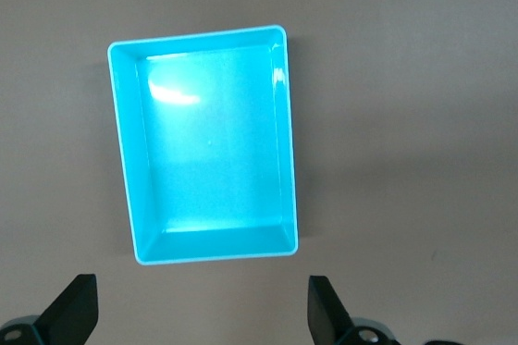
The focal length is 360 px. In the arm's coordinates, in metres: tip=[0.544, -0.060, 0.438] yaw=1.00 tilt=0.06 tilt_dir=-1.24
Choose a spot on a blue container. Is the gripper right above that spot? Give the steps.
Blue container: at (204, 124)
Spot straight below the gripper: (227, 163)
Gap right in the image: about -0.036 m
Gap up in the image: about 0.066 m
Image right, in the arm's axes = (cos(yaw), sin(yaw)) = (cos(1.00), sin(1.00)) = (0.540, 0.841)
Image up, in the arm's axes = (-sin(yaw), cos(yaw)) = (-0.841, 0.540)
Move = gap right * image right + gap up * image up = -0.036 * (0.540, 0.841) + 0.066 * (-0.841, 0.540) = (-0.075, 0.005) m
Goal = tip + move = (0.544, -0.060) + (-0.075, 0.005) = (0.469, -0.055) m
Length of the move = sqrt((-0.075)^2 + 0.005^2) = 0.075 m
Lined up (within 0.02 m)? 0.075 >= 0.02, so no
